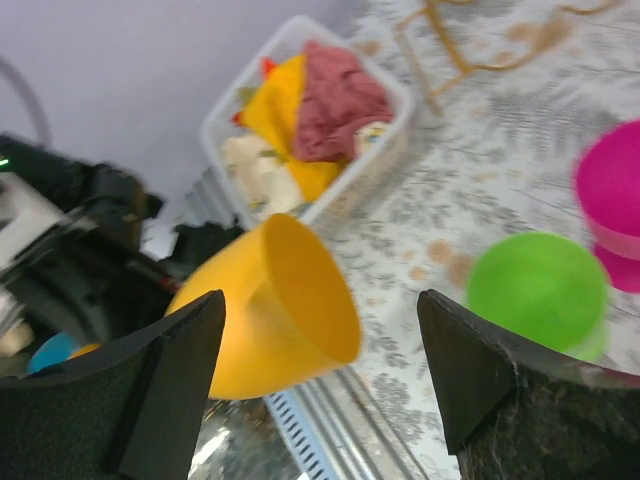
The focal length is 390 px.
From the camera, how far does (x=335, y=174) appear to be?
19.46 inches

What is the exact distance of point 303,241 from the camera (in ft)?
0.68

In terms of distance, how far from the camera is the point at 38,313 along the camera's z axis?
0.852 ft

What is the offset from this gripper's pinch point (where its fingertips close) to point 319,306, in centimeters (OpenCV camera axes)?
(-0.1, 1.3, 5.1)

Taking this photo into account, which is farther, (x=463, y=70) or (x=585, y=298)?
(x=463, y=70)

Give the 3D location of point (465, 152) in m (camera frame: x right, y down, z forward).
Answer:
(0.180, -0.117, 0.496)

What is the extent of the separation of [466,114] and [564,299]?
29.1cm

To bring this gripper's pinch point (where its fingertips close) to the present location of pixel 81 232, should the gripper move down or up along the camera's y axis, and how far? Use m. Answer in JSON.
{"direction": "up", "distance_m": 0.027}

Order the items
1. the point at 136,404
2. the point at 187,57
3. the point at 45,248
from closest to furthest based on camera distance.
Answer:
1. the point at 136,404
2. the point at 45,248
3. the point at 187,57

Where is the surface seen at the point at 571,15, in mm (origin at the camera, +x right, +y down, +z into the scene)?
(303, -280, 472)

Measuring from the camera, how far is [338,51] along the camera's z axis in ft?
1.71

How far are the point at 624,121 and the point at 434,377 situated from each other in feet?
1.40

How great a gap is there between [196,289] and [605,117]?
0.45 meters

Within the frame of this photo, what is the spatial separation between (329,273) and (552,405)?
0.529ft

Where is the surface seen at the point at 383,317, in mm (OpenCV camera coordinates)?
(75, 91, 487)

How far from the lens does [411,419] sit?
429mm

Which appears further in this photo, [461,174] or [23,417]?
[461,174]

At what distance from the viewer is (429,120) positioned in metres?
0.54

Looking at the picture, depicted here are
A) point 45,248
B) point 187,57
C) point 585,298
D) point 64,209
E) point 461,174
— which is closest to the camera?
point 45,248

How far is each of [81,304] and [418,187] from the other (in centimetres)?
40.4

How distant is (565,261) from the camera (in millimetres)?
274

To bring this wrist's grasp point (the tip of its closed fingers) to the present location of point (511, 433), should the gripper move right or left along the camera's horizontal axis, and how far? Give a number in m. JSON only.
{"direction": "right", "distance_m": 0.037}

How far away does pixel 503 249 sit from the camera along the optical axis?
0.905 ft

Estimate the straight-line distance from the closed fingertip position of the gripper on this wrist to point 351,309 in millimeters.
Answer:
71

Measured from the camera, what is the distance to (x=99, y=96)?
648mm

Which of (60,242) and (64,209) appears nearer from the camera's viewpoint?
(60,242)

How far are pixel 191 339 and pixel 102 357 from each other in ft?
0.10
